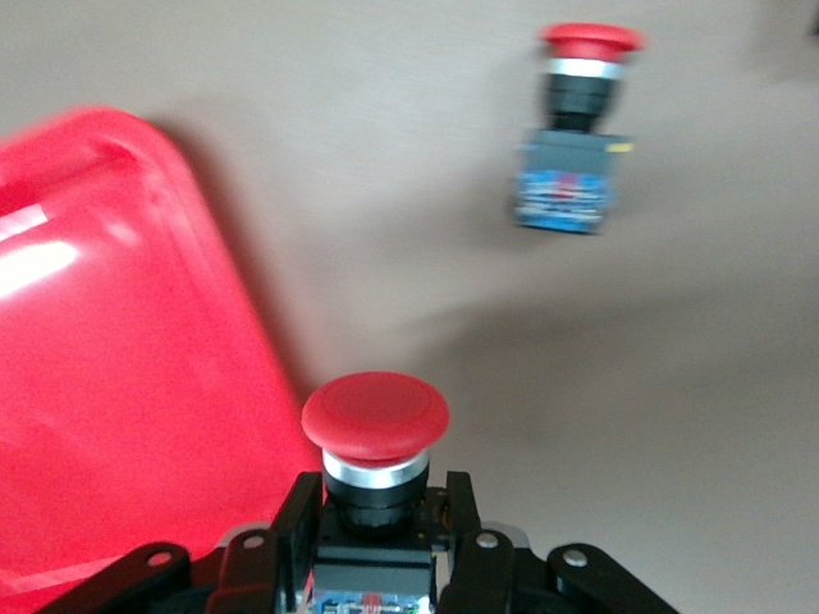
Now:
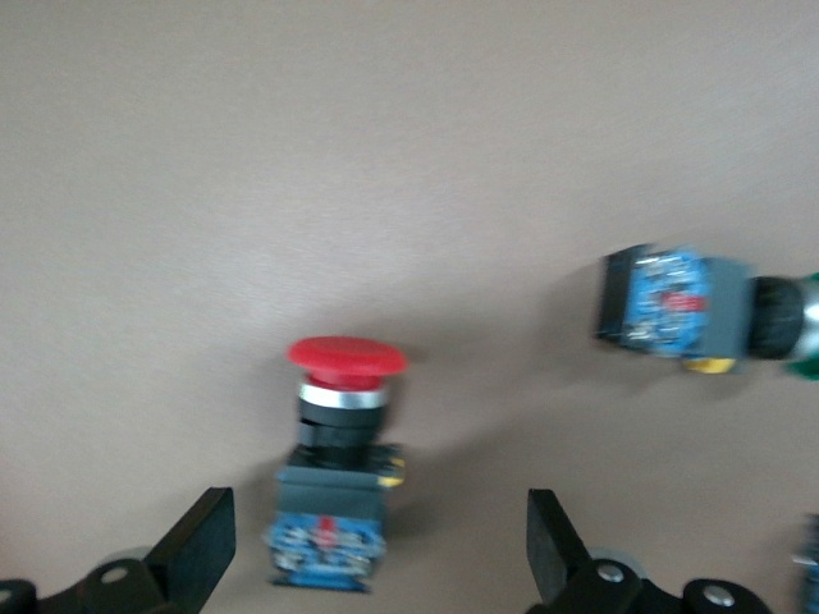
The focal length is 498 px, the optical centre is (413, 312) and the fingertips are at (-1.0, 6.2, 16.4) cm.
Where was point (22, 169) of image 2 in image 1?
out of view
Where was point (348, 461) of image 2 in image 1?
[586, 128]
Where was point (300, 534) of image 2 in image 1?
[542, 186]
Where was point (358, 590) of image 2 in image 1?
[586, 233]
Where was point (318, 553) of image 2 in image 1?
[555, 202]
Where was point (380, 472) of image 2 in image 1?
[614, 138]
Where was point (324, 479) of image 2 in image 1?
[568, 140]
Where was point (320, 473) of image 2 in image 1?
[565, 135]
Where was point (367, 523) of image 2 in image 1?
[600, 179]
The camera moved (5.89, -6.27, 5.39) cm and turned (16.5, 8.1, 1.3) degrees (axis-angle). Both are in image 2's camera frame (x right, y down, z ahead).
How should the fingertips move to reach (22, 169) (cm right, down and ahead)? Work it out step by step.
In image 1: out of view, so can't triangulate
Estimated depth ~ 17.6 cm
Right of the camera ~ -14.0 cm
Down from the camera ~ -5.1 cm
From the fingertips = (right, down, depth) - fingertips = (-14.0, -5.1, 17.6) - (-1.0, 6.2, 16.4) = (-13.0, -11.3, 1.2) cm
Between the fingers? no
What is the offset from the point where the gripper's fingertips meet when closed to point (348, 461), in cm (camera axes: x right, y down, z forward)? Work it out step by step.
In image 1: (586, 128)
Lens distortion: small
Without the rotation = (586, 128) rotated by (-16.5, -8.1, -1.3) degrees = (500, 280)
Parallax in y = 280 - 461 = -181 px
Pixels from centre = 280 - 312 = -32 px
Depth = (focal length * move down - pixels from centre * move ahead) / parallax = (498 * (-6.27) - (-32) * 5.39) / (-181) = (-3122.46 - (-172.48)) / (-181) = -2949.98 / (-181) = 16.3 cm
Right of the camera = (x - centre x) * depth / focal length = (348 - 413) * 16.3 / 498 = -2.1 cm
Down from the camera = (y - centre y) * depth / focal length = (461 - 312) * 16.3 / 498 = 4.9 cm
From the fingertips = (right, down, depth) - fingertips = (-2.1, 4.9, 16.3) - (-1.0, 6.2, 16.4) = (-1.1, -1.3, -0.1) cm
Between the fingers? maybe
